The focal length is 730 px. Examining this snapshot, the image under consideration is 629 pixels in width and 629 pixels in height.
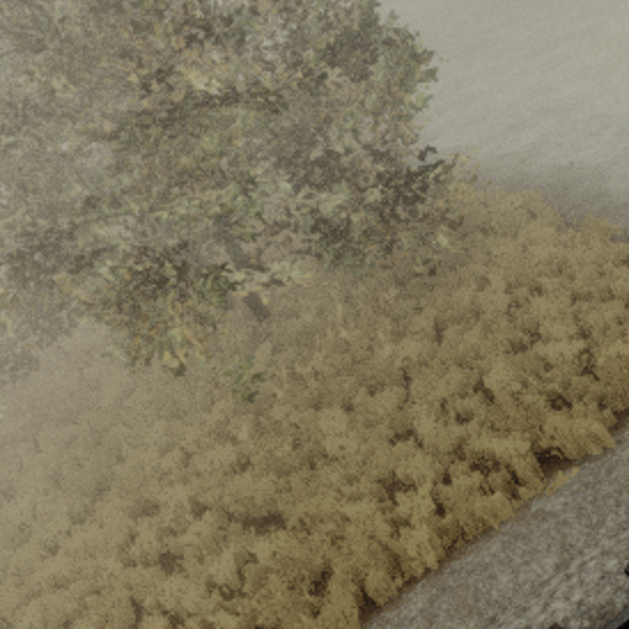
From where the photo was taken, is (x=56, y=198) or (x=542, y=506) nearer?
(x=542, y=506)

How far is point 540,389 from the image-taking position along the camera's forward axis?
11198 millimetres

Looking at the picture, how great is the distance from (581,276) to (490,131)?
977 centimetres

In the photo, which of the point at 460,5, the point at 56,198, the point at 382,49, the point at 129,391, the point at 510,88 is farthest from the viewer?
the point at 460,5

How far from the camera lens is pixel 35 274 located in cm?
1208

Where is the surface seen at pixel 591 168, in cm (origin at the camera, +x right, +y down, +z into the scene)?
(622, -341, 1676)

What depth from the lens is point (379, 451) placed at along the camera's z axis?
11140 mm

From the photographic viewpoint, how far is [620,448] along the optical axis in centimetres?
939

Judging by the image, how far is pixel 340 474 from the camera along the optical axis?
453 inches

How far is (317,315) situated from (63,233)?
20.8ft

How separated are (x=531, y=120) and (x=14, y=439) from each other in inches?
634

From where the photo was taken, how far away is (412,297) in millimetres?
14662

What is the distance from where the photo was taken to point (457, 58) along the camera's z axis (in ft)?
98.8

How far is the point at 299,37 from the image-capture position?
39.2ft

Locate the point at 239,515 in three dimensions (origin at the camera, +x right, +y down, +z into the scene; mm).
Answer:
(-1202, 2972, 11977)

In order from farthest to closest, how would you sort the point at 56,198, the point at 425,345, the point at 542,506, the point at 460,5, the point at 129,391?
1. the point at 460,5
2. the point at 129,391
3. the point at 56,198
4. the point at 425,345
5. the point at 542,506

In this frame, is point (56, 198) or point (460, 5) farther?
point (460, 5)

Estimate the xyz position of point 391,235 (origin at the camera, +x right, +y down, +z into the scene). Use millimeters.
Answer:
(1393, -1558, 13738)

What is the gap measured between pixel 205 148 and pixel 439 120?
16712mm

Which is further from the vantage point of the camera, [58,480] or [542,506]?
[58,480]

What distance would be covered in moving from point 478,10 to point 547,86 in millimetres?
16113

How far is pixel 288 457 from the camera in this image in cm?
1205

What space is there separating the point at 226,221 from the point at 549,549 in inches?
305
